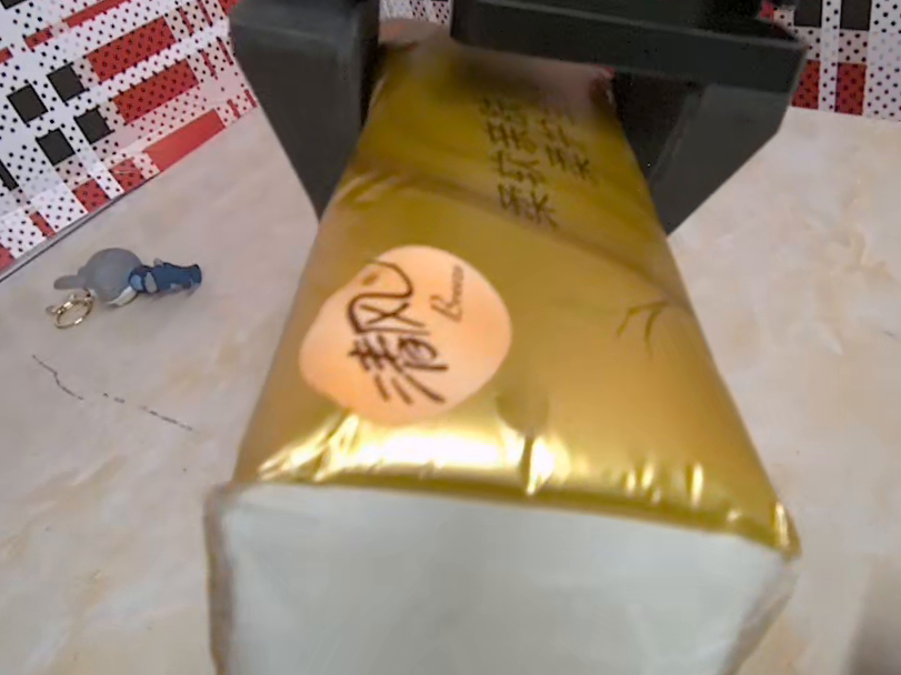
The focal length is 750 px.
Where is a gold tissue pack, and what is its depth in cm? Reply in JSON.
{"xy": [501, 531], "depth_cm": 9.5}
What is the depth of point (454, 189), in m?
0.129
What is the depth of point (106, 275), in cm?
43.6
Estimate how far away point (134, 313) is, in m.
0.447
